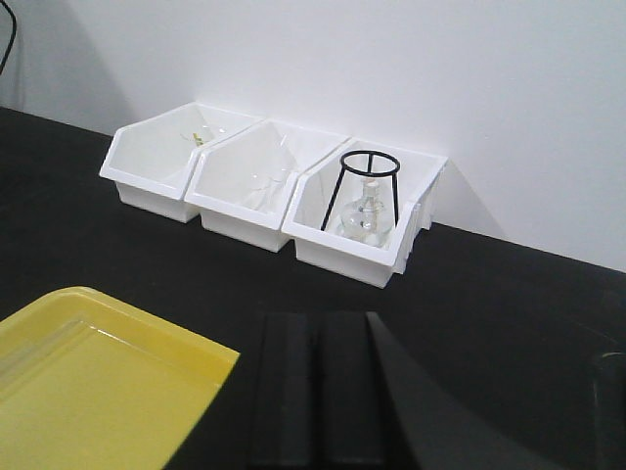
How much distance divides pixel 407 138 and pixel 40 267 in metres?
0.541

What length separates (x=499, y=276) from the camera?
0.662 meters

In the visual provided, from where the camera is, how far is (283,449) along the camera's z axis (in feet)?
0.232

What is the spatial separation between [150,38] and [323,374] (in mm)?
914

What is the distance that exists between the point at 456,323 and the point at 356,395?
1.707 feet

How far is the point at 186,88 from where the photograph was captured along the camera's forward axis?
2.928ft

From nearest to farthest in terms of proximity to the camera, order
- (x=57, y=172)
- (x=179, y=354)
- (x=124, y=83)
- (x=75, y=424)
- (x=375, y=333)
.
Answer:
(x=375, y=333)
(x=75, y=424)
(x=179, y=354)
(x=57, y=172)
(x=124, y=83)

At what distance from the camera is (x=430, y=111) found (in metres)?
0.713

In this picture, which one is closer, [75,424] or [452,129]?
[75,424]

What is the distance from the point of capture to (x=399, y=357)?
93mm

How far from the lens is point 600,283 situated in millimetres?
661

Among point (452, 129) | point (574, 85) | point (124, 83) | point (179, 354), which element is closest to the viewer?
point (179, 354)

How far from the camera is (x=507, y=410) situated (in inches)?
18.44

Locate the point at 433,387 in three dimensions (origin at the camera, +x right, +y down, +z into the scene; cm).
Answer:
(2.1, 2.8, 8.3)

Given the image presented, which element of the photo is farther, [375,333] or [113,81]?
[113,81]

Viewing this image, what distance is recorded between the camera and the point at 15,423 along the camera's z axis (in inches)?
16.75

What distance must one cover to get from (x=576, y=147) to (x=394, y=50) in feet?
0.919

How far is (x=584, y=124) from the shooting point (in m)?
0.635

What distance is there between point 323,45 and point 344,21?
0.163 ft

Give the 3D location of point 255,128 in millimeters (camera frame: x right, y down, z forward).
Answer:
(-95, -151, 794)

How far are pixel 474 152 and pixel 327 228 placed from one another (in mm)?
244

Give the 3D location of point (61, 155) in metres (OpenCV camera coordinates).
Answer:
(-0.484, -0.126, 0.934)

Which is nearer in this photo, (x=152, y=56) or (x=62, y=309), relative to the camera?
(x=62, y=309)
